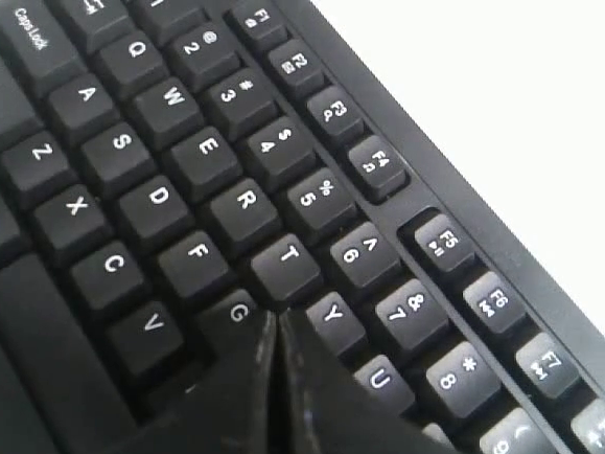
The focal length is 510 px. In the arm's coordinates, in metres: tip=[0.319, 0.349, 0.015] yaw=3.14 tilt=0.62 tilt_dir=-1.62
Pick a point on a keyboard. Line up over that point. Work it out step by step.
Keyboard: pixel (160, 166)
Going straight down, the gripper lands at: (275, 374)
Gap right in the picture: about -0.032 m
Gap up in the picture: about 0.055 m
Picture right, in the arm's axes = (cos(yaw), sin(yaw)) = (cos(3.14), sin(3.14)) = (-1.000, 0.002)
Picture up, in the arm's axes = (-sin(yaw), cos(yaw)) = (-0.002, -1.000)
Move = gap right * picture right + gap up * picture up = -0.032 * (-1.000, 0.002) + 0.055 * (-0.002, -1.000) = (0.032, -0.055) m
New position = tip + move = (0.319, 0.349) + (0.032, -0.055) = (0.351, 0.294) m
Length of the move = sqrt(0.032^2 + (-0.055)^2) = 0.064 m
Lined up before the move (within 0.02 m)? 0.064 >= 0.02, so no
